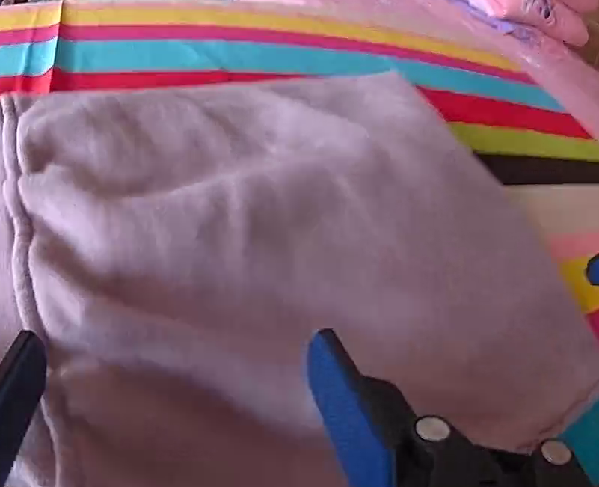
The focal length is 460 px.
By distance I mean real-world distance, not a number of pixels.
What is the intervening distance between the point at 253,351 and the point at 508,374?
0.11 m

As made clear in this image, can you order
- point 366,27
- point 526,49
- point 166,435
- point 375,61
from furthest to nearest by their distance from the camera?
point 526,49 > point 366,27 > point 375,61 > point 166,435

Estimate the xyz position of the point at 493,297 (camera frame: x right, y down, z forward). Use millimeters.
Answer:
(96, 26, 209)

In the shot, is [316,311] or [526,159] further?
[526,159]

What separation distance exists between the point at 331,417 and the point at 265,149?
0.15 m

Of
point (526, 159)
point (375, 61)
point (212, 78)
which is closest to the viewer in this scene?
point (212, 78)

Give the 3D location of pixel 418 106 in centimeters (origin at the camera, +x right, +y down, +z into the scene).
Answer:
(8.8, -9.4, 31.3)

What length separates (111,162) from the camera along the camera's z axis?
179 millimetres

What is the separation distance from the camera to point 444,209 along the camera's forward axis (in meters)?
0.24

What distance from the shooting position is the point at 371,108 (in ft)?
0.96

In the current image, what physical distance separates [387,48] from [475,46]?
256 mm

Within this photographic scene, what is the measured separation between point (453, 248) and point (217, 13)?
0.39 m

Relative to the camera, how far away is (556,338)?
0.21 m

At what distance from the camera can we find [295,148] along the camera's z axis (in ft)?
0.75

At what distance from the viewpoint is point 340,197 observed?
0.688 ft

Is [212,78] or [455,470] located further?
[212,78]

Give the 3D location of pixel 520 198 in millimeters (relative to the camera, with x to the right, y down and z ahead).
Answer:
(197, -35, 372)

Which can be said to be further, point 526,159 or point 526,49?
point 526,49

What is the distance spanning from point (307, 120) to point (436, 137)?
9.5 cm

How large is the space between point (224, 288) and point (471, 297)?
11.6 centimetres

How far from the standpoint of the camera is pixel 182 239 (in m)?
0.16

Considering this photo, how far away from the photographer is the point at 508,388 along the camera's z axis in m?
0.17

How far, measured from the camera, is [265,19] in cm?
48.4
